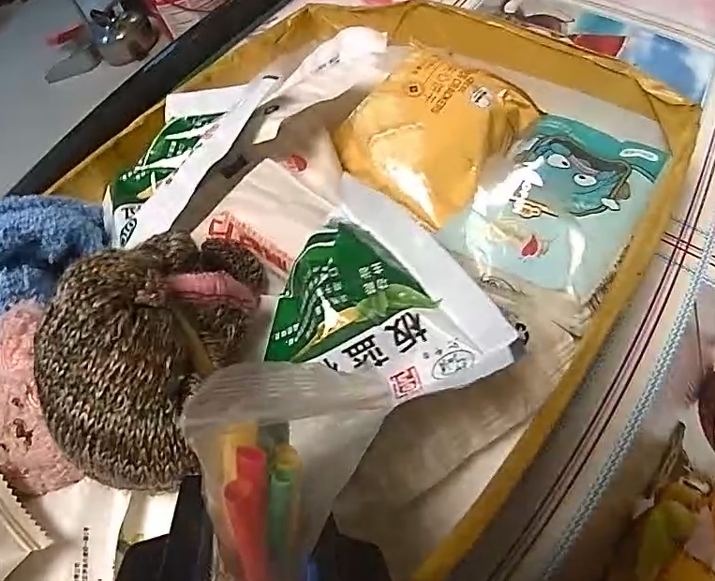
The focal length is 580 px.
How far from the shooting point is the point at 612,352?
167 mm

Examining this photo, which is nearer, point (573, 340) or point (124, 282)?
point (124, 282)

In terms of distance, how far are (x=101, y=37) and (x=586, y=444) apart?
2220 millimetres

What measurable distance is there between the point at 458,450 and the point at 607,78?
136 mm

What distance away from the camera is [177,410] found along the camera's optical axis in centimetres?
11.5

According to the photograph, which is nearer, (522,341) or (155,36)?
(522,341)

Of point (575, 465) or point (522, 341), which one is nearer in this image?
point (522, 341)

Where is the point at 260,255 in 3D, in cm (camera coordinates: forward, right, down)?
(16.2, -2.7, -1.0)

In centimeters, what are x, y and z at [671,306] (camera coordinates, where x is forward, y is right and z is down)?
(17.2, 10.5, 0.3)

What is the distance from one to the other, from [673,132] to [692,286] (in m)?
0.051

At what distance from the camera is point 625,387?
0.161 meters

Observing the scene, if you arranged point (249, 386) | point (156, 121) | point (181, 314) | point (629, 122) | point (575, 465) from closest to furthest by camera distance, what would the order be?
1. point (249, 386)
2. point (181, 314)
3. point (575, 465)
4. point (629, 122)
5. point (156, 121)

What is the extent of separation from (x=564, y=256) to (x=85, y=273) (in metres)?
0.125

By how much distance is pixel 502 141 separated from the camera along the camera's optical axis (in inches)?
7.81

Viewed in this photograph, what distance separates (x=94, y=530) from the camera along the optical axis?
129mm

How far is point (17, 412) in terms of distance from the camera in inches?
5.37

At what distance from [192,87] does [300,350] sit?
14.9 cm

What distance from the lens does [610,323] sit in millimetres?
123

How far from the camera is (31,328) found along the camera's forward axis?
14.1 cm

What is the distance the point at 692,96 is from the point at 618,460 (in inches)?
6.96

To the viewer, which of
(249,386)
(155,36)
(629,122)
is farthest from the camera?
(155,36)

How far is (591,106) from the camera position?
0.191 meters

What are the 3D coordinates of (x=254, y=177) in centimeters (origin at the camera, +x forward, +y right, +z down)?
(18.3, -3.2, -3.7)
